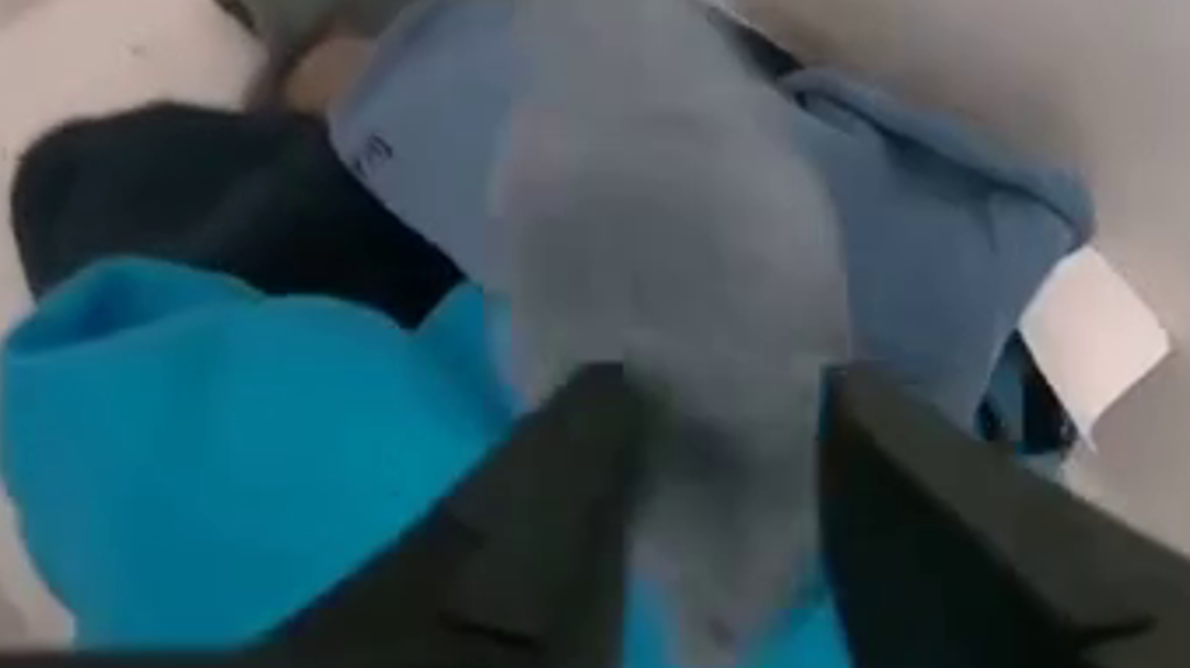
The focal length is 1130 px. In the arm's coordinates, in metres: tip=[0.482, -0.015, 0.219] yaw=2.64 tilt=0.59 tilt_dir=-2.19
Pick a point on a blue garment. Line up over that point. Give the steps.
Blue garment: pixel (939, 232)
Where the gripper would land: (711, 427)
Gap right in the picture ≈ 0.069 m
Gap up in the picture ≈ 0.049 m
Picture right, in the arm's axes = (cos(yaw), sin(yaw)) = (cos(2.64), sin(2.64)) = (-0.877, 0.481)
Picture up, in the arm's axes = (-sin(yaw), cos(yaw)) = (-0.481, -0.877)
Move = gap right · picture right + gap up · picture up = 0.069 · (-0.877, 0.481) + 0.049 · (-0.481, -0.877) = (-0.084, -0.010) m
Target = tip + move = (0.482, -0.015) + (-0.084, -0.010) = (0.398, -0.025) m
Length of the move = √((-0.084)² + (-0.010)²) = 0.085 m
Lined up already (within 0.02 m)? 0.085 ≥ 0.02, so no
